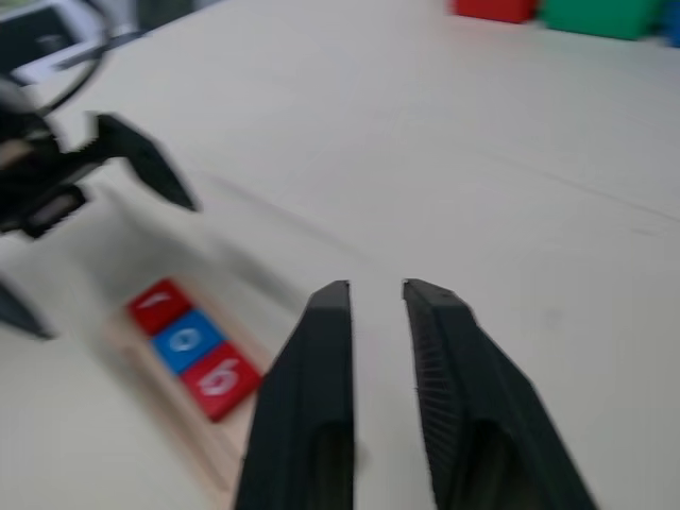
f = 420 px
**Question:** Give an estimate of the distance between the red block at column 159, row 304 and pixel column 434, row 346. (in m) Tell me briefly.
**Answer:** 0.211 m or so.

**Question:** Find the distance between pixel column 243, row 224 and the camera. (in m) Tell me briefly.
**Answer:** Around 0.304 m.

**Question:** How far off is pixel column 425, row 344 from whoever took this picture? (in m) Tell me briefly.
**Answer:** I'd estimate 0.079 m.

